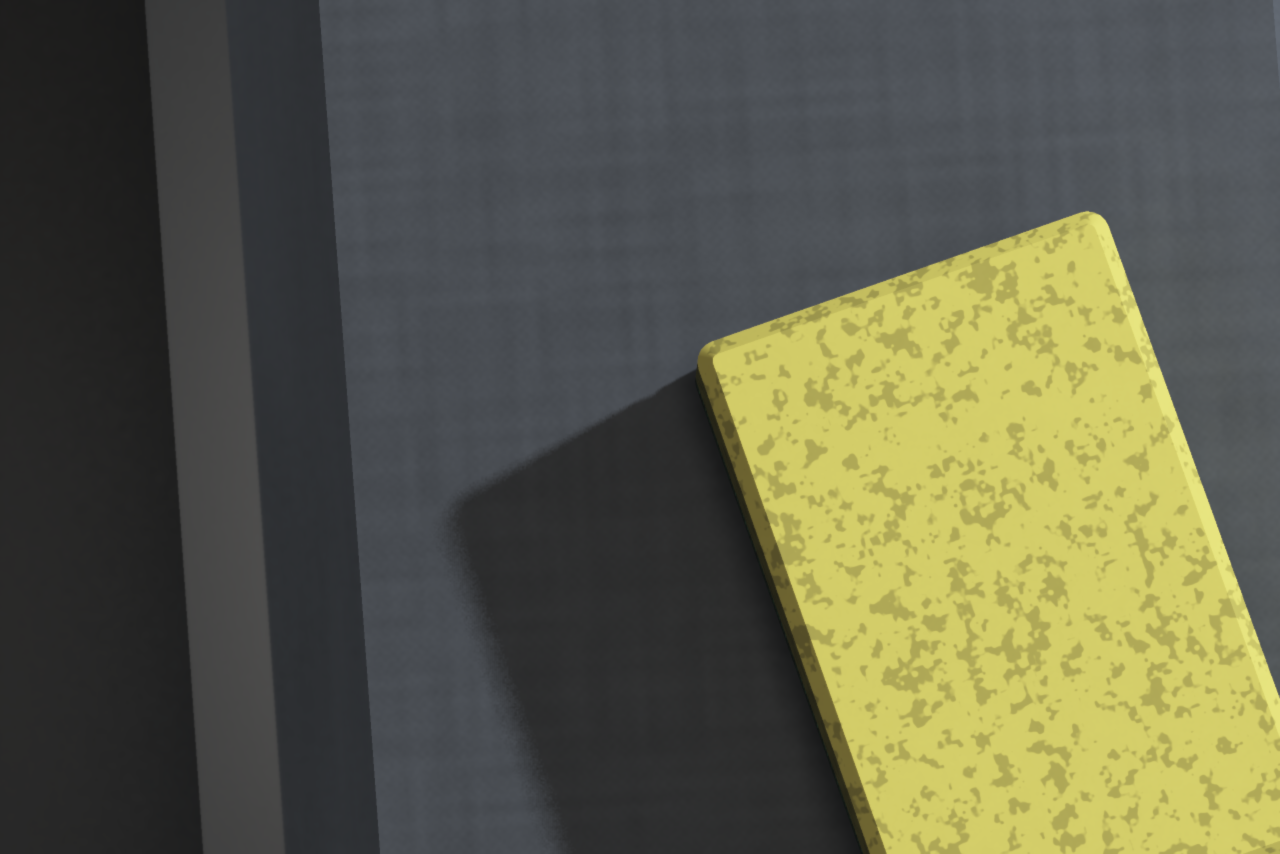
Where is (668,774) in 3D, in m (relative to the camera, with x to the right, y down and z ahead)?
(0.004, 0.048, 0.639)

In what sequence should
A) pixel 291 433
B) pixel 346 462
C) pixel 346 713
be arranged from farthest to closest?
1. pixel 346 462
2. pixel 346 713
3. pixel 291 433

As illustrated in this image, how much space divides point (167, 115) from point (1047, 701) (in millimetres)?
183

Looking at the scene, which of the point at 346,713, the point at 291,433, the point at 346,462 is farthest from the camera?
the point at 346,462

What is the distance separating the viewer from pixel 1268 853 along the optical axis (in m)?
0.609

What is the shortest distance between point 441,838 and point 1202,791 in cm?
10.6

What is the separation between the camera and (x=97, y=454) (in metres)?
0.640

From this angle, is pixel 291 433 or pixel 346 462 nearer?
pixel 291 433

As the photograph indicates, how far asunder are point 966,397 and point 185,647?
4.50 inches

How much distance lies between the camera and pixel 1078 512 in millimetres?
612

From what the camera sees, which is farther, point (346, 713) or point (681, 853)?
point (681, 853)

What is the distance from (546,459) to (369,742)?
47 millimetres

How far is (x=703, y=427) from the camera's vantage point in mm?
643

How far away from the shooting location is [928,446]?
613mm

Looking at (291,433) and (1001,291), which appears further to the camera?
(1001,291)

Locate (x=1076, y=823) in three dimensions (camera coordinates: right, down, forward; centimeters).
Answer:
(5.8, 5.2, 60.9)

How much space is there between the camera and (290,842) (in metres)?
0.477

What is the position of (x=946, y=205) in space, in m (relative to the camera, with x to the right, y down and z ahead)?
(0.043, -0.031, 0.646)

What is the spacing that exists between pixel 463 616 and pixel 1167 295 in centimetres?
10.8

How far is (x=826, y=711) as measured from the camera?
2.005 feet

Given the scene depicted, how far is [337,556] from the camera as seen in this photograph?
59.3 centimetres

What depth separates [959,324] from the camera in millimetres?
614

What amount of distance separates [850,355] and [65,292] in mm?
112
